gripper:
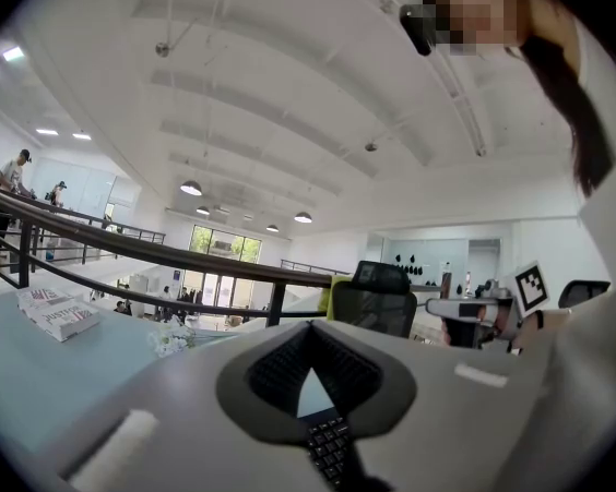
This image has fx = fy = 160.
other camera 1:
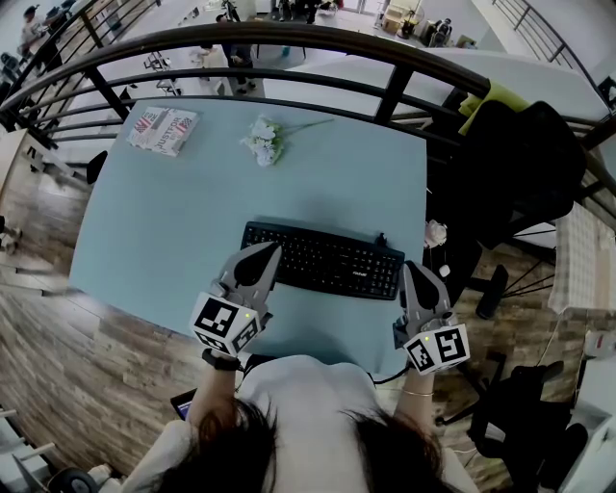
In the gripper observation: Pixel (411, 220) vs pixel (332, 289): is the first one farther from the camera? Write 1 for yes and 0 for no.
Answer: 1
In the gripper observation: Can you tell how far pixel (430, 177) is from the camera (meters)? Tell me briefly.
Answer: The z-distance from the camera to pixel (430, 177) is 3.0 m.
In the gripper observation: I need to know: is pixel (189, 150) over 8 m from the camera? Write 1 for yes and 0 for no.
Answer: 0
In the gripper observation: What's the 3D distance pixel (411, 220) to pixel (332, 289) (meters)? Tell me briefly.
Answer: The distance separating pixel (411, 220) and pixel (332, 289) is roughly 3.3 m.
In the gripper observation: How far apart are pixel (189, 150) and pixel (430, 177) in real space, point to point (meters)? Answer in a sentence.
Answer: Measured point to point, pixel (189, 150) and pixel (430, 177) are 5.9 m apart.
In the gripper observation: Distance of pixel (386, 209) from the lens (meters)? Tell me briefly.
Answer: The camera's distance to pixel (386, 209) comes out to 3.9 m.
